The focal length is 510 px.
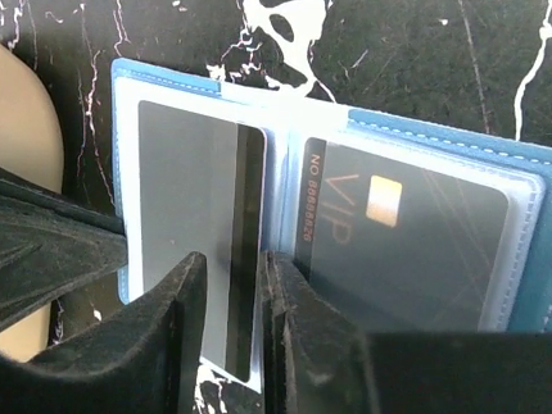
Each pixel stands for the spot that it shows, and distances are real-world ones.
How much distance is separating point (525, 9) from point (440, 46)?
1.8cm

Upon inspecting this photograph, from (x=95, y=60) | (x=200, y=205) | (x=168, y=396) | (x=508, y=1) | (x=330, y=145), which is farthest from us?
(x=95, y=60)

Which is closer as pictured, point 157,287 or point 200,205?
point 157,287

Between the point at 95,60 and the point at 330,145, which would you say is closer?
the point at 330,145

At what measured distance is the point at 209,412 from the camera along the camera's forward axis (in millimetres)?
203

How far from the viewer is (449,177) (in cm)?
10.8

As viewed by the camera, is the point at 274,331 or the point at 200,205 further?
the point at 200,205

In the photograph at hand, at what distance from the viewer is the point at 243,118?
139 mm

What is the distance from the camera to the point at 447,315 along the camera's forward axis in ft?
0.378

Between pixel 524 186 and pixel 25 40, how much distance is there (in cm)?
21.5

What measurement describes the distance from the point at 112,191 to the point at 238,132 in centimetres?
8.9

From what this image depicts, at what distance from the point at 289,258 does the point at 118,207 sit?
87 millimetres

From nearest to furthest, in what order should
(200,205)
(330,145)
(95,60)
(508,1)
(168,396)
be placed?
(168,396), (508,1), (330,145), (200,205), (95,60)

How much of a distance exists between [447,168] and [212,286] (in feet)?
0.279

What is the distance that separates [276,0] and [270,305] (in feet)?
0.269

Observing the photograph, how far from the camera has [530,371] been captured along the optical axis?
0.110 feet

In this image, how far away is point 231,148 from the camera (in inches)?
5.63

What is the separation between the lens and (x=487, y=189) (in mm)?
104

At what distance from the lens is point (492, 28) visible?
0.341 ft

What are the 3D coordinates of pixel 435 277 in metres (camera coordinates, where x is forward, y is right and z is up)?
(0.115, 0.036, -0.016)

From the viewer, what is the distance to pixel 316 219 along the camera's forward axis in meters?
0.132

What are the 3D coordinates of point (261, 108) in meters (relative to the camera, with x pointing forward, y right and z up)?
(0.139, -0.004, 0.027)

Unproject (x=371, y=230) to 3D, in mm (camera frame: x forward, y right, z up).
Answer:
(123, 23, -6)
